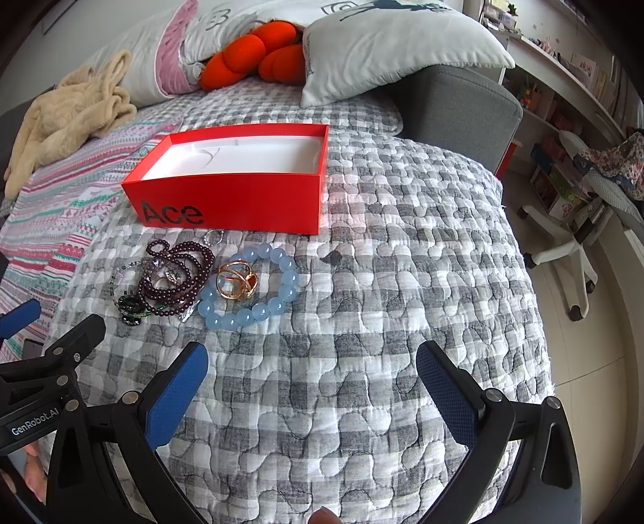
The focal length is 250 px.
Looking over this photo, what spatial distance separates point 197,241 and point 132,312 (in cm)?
8.4

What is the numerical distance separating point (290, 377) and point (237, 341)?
0.137ft

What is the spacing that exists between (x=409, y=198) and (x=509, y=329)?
0.157 meters

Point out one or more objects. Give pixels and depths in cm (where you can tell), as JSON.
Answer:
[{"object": "grey pillow", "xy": [395, 48]}, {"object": "pale blue bead bracelet", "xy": [250, 315]}, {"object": "red open box", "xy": [234, 202], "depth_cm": 17.4}, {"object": "dark red bead string", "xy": [177, 274]}]

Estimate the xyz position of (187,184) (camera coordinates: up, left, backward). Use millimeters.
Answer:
(66, 95, -160)

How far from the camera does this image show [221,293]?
0.531ft

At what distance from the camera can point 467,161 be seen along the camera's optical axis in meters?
0.290

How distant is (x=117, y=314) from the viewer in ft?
0.497

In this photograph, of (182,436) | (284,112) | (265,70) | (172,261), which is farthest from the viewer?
(265,70)

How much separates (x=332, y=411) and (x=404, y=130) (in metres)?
0.441

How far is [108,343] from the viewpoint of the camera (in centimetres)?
13.6

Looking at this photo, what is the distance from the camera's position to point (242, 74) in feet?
1.755

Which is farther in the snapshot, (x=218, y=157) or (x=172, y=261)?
(x=218, y=157)

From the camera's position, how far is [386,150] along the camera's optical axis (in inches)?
10.89

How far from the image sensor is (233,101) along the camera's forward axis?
17.10 inches

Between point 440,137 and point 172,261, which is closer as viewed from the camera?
point 172,261

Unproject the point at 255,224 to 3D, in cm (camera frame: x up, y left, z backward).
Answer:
(3.9, 4.8, -19.3)

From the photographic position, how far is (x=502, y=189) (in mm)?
325
